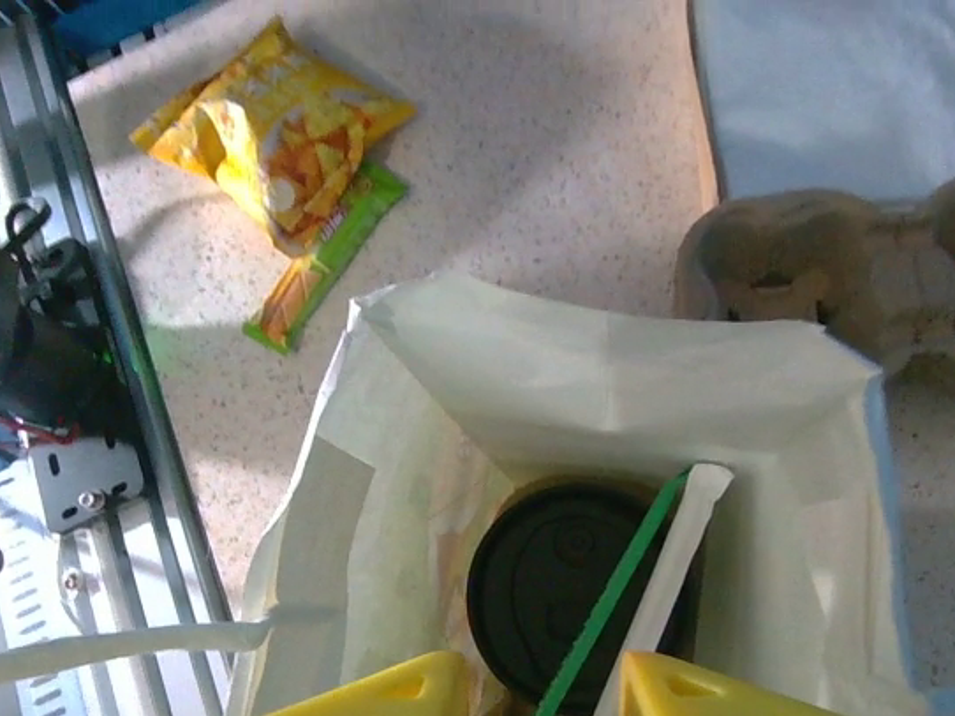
[request] Is the round black plastic lid at (543, 563) within a radius of 100 millimetres around the gripper fingertips?
Options: Yes | No
[reply] No
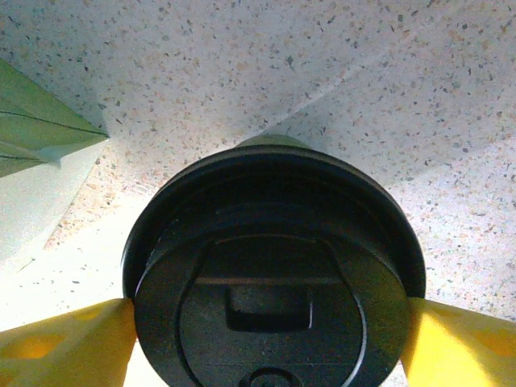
[request] Is the black lid at (272, 262) within a radius of 12 millimetres around the gripper fingertips?
Options: Yes | No
[reply] No
